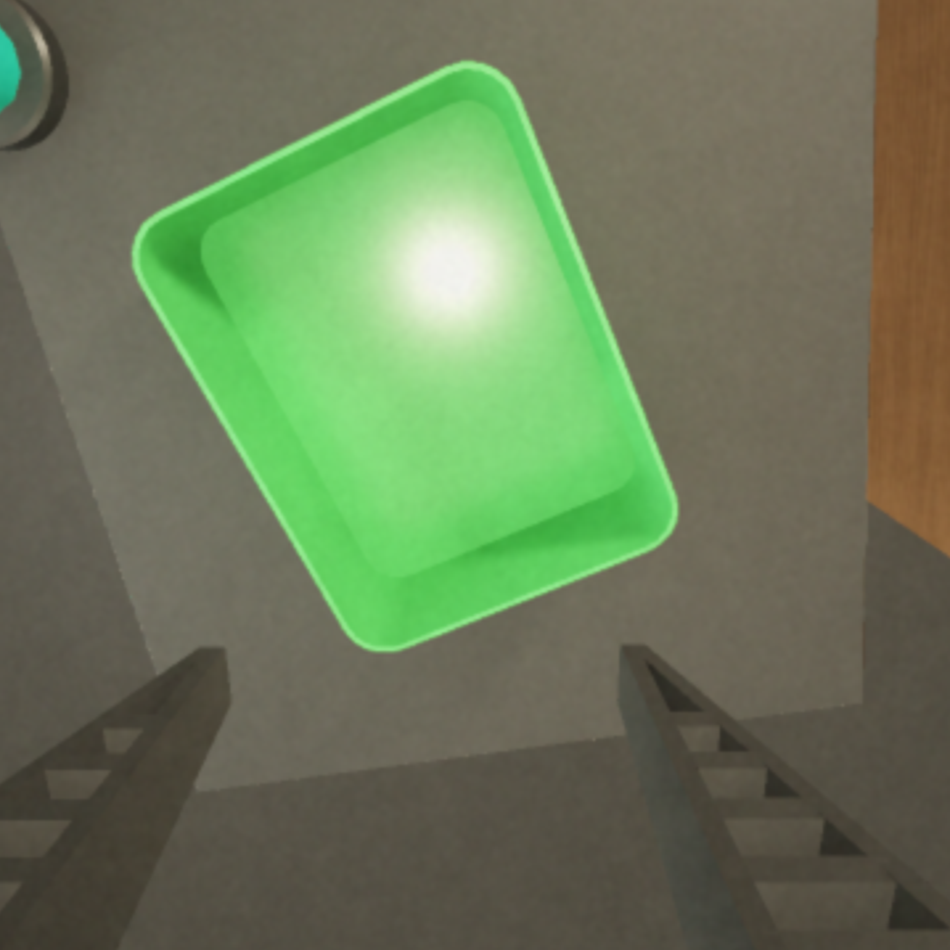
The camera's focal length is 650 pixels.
Input: Give me the side offset to the bin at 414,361, measured from the fingertips. (Unit: meters) Round it.
Output: left 0.03
Input: How far away along the pointing direction is the bin from the gripper fingertips? (Unit: meters) Round it. Digits only.
Output: 0.33
Input: What is the distance that the fingertips are from the spot at 477,432? (Unit: meters) Round it. Digits only.
Output: 0.33
